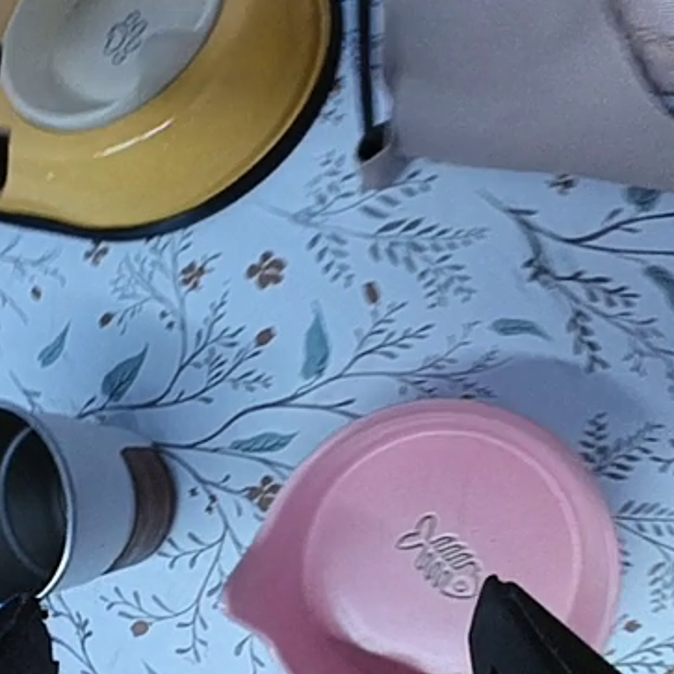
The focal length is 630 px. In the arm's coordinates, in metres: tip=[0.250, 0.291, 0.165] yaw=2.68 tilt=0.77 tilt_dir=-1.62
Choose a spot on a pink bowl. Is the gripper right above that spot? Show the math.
Pink bowl: at (427, 500)
Spot straight below the gripper: (401, 527)
Gap right in the image ≈ 0.010 m
Gap up in the image ≈ 0.011 m
Image right, in the arm's axes = (cos(yaw), sin(yaw)) = (cos(2.68), sin(2.68)) = (-0.895, 0.445)
Image up, in the arm's axes = (-sin(yaw), cos(yaw)) = (-0.445, -0.895)
Move = gap right · image right + gap up · image up = 0.010 · (-0.895, 0.445) + 0.011 · (-0.445, -0.895) = (-0.014, -0.005) m
New position = tip + move = (0.250, 0.291) + (-0.014, -0.005) = (0.236, 0.286) m
Distance to move = √((-0.014)² + (-0.005)²) = 0.015 m
Lined up (within 0.02 m)? 0.015 < 0.02, so yes
